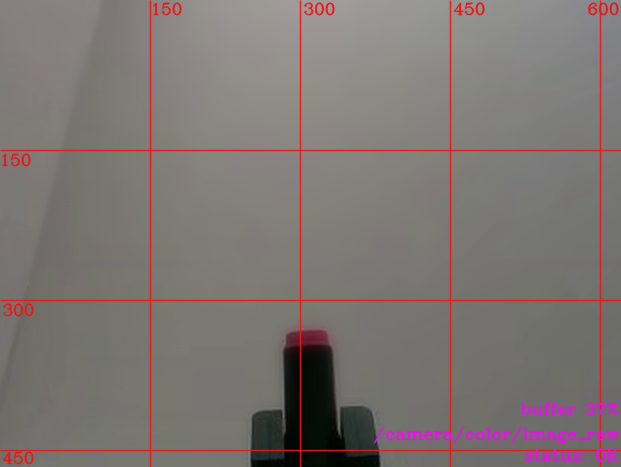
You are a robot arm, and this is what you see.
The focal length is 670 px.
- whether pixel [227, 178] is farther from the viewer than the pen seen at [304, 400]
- yep
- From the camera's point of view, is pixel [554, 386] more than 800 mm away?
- nope
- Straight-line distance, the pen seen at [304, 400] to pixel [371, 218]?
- About 355 mm.
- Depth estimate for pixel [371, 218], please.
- The camera is 501 mm from pixel [371, 218].
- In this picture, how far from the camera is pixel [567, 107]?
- Approximately 411 mm.
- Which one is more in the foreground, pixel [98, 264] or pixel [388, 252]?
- Looks like pixel [388, 252].
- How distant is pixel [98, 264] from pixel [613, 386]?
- About 575 mm, straight-line.
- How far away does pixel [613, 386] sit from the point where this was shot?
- Maybe 359 mm.
